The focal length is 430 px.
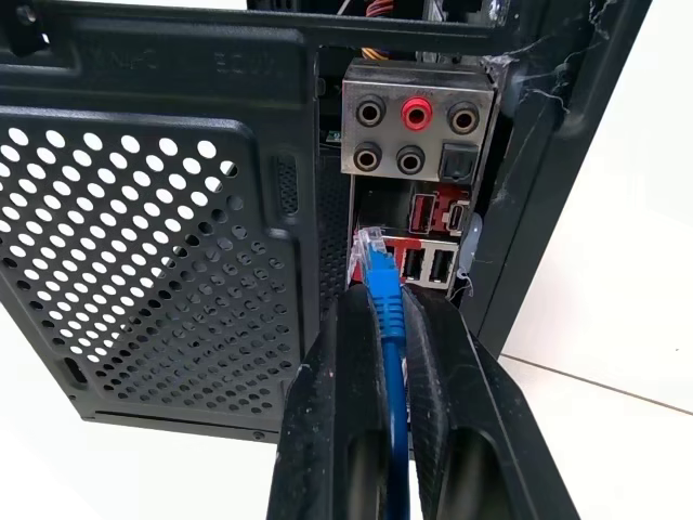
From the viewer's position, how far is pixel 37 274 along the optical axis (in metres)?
0.151

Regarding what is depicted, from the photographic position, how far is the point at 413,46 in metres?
0.093

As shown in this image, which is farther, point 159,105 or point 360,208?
point 360,208

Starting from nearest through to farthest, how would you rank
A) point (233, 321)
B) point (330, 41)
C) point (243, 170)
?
1. point (330, 41)
2. point (243, 170)
3. point (233, 321)

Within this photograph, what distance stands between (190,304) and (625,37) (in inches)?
5.70

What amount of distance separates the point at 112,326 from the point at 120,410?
0.202ft

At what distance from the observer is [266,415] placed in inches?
7.80

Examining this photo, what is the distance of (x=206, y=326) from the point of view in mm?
162

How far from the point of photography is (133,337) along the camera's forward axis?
0.555 ft

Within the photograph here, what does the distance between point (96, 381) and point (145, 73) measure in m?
0.149

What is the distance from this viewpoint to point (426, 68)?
0.363ft

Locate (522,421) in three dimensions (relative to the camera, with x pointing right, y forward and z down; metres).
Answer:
(0.026, 0.061, 0.023)

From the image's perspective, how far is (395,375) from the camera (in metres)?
0.083

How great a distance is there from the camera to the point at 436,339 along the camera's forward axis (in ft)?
0.228

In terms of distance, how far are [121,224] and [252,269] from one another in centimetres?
4.3

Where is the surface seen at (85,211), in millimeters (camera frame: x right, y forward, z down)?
(-79, 131, -15)

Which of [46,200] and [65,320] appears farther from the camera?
[65,320]
